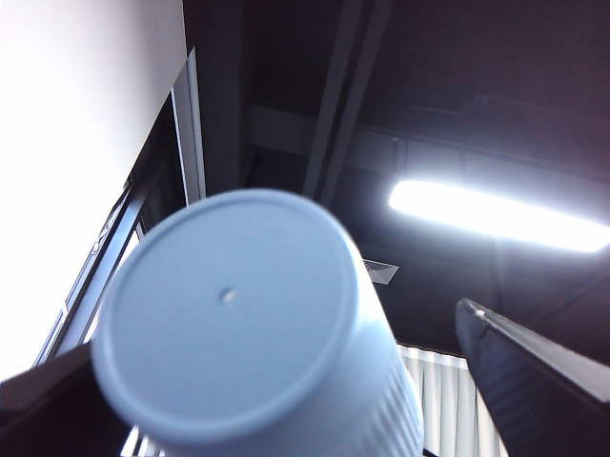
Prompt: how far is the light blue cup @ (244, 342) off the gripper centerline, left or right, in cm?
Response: left by 1.2

